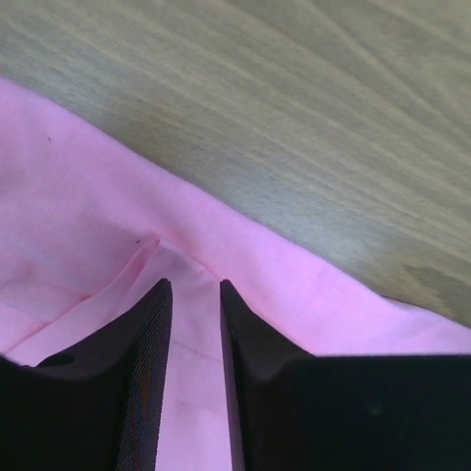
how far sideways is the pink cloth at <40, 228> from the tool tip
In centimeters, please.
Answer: Roughly 6.3 centimeters left for the pink cloth at <40, 228>.
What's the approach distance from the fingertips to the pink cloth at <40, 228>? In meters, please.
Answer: 0.020 meters or so.
